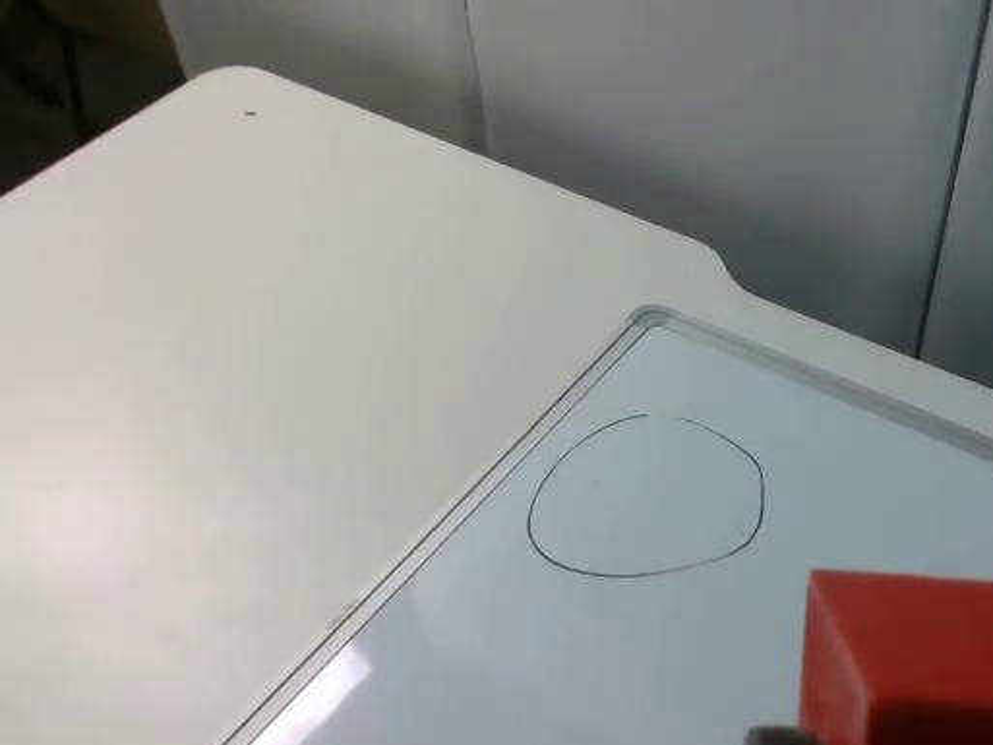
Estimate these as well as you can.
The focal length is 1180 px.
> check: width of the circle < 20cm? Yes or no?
Yes.
